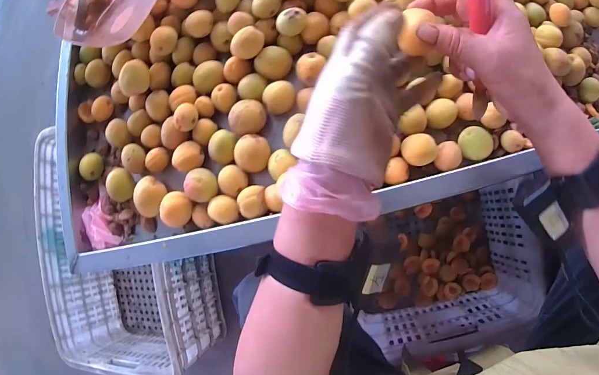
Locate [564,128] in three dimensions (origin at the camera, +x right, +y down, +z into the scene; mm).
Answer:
(196, -42, 211)

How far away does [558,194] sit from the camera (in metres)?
0.23

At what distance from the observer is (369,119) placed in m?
0.23

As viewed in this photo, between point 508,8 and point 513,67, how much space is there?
0.169 feet

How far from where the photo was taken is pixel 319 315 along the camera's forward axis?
0.26 meters

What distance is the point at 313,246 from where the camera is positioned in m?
0.25

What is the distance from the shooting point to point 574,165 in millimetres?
217

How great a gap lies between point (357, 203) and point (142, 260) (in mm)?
302

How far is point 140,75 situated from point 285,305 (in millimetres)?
349

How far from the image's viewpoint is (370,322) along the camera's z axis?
2.348 ft

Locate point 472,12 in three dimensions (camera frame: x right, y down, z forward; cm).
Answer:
(12.4, -12.9, 21.8)

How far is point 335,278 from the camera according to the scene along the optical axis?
25.1cm

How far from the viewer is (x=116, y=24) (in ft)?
1.43

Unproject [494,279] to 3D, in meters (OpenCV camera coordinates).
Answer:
(0.439, 0.224, 0.719)

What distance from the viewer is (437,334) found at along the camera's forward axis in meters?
0.57
